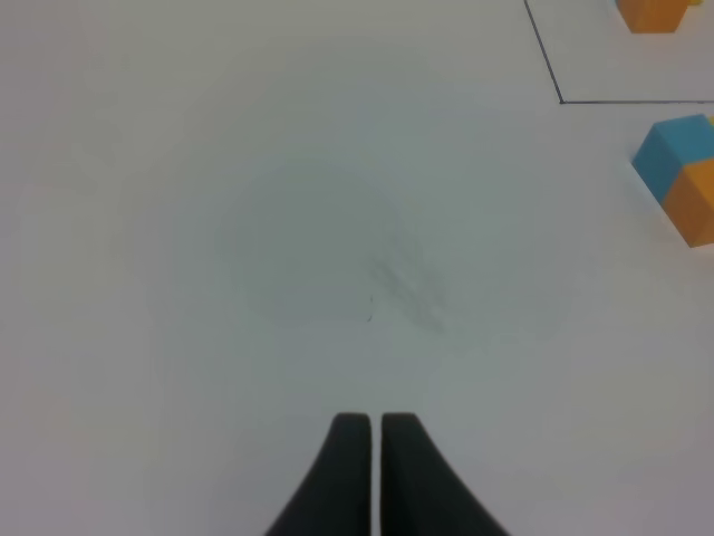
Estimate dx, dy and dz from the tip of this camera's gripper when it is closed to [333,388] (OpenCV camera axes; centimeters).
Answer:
(-2.0, 3.2, 23.8)

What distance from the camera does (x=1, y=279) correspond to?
391 mm

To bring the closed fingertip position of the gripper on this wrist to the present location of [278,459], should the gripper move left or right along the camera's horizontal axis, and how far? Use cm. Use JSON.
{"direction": "left", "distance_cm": 4.5}

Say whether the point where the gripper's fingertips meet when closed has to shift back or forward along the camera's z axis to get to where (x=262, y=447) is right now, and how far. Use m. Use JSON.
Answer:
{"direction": "forward", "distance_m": 0.217}

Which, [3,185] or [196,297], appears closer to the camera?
[196,297]

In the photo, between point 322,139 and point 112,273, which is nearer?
point 112,273

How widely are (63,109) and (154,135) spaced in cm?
7.0

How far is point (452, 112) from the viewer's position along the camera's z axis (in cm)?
50.3

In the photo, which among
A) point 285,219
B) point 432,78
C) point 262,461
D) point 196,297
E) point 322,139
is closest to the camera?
point 262,461

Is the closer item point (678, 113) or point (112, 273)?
point (112, 273)

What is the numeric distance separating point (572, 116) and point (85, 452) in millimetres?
398

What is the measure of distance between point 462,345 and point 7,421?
0.787ft

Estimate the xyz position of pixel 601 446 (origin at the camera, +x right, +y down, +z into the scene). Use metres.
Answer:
(0.124, 0.090, 0.354)

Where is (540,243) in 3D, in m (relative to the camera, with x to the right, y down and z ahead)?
(0.113, -0.018, 0.433)

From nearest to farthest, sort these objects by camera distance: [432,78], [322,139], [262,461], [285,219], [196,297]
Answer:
1. [262,461]
2. [196,297]
3. [285,219]
4. [322,139]
5. [432,78]

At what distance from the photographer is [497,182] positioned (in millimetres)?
463

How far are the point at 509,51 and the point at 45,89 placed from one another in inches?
13.93

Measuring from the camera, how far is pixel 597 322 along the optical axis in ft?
1.314

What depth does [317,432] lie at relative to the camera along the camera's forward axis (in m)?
0.346

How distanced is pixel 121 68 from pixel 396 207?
0.780ft

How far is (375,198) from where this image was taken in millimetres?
447

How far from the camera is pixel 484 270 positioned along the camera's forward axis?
0.417m

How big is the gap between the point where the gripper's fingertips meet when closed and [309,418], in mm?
234

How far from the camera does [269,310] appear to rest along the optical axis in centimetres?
38.9

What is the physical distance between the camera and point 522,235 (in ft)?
1.432

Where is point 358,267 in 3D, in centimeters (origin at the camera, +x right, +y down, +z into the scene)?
(-0.3, -0.3, 41.2)

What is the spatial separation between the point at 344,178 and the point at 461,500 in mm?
378
